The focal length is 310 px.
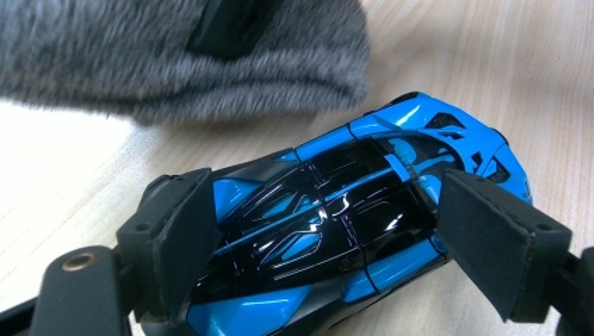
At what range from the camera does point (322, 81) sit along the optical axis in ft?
0.45

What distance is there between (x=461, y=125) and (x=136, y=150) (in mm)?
153

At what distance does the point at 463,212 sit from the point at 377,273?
0.04 meters

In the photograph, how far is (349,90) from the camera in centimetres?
14.1

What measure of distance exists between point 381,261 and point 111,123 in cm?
15.1

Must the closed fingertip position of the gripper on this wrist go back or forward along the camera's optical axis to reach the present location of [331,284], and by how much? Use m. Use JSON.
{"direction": "back", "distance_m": 0.019}

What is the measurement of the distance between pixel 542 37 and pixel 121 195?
0.26 m

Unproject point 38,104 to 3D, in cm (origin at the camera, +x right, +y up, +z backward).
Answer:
(-8.6, 2.1, -10.0)

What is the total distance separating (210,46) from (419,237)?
0.337 feet

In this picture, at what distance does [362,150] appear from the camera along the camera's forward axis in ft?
0.38

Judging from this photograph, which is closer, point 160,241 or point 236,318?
point 160,241

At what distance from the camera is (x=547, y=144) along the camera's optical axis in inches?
5.95

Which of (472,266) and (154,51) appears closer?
(472,266)

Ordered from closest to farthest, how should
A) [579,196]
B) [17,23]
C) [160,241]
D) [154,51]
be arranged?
[160,241]
[17,23]
[154,51]
[579,196]

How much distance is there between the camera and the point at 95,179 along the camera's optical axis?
14.4 cm

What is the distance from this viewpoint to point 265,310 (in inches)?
3.55

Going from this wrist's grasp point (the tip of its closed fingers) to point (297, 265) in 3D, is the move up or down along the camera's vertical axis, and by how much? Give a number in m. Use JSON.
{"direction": "down", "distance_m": 0.023}

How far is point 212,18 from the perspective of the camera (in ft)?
0.35

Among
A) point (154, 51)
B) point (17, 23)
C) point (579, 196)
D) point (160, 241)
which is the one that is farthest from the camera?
point (579, 196)

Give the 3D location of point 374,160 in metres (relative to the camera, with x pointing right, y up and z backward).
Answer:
(0.029, 0.003, -0.112)

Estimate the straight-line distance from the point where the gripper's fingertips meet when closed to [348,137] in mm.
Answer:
25

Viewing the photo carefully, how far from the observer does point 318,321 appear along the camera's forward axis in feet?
0.30

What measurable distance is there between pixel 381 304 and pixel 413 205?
41 mm

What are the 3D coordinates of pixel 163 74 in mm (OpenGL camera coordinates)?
(-50, 35, -113)

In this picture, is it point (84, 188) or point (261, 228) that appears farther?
point (84, 188)

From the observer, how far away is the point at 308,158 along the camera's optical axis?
0.12 metres

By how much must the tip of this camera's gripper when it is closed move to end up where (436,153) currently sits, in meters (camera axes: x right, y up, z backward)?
(0.045, 0.013, -0.006)
